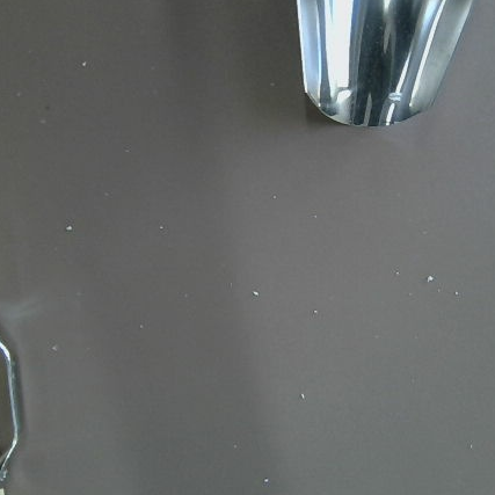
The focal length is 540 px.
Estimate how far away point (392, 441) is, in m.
0.33
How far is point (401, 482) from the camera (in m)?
0.33
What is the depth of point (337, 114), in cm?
29.5
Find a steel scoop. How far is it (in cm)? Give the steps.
Location: (381, 21)
Edges: (300, 42), (456, 42)
Apparent size = 456 − 300 = 156 px
Real size ≈ 8.0 cm
Depth = focal length × real size / apparent size = 540 × 8.0 / 156 = 27.7 cm
